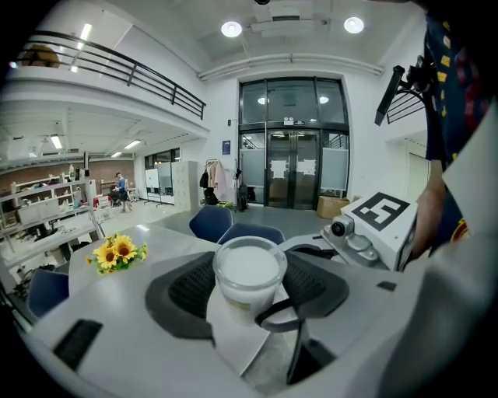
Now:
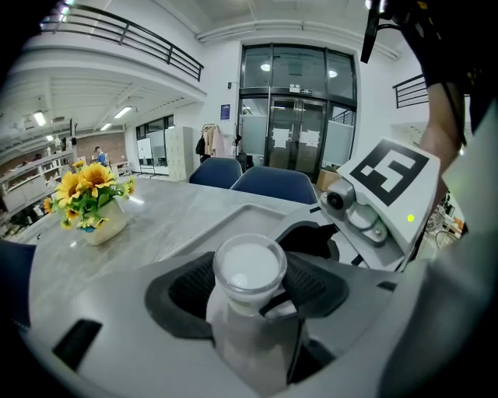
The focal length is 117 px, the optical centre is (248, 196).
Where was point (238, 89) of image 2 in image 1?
[237, 126]
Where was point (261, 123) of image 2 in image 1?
[260, 156]
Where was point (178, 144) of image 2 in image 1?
[183, 177]
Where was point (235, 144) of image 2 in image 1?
[236, 177]
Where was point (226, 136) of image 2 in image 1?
[228, 170]
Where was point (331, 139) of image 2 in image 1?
[327, 165]
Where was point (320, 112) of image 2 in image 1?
[315, 140]
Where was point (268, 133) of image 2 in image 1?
[266, 165]
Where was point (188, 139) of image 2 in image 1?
[193, 172]
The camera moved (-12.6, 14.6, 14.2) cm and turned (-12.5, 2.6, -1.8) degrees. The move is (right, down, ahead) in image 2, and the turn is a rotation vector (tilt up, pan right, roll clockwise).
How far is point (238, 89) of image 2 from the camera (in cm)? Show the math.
Match in image 1: (237, 126)
Lens distortion: too large to triangulate
Depth ≈ 279.8 cm
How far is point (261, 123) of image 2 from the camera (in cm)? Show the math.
Match in image 1: (260, 156)
Lens distortion: too large to triangulate
Depth ≈ 318.6 cm
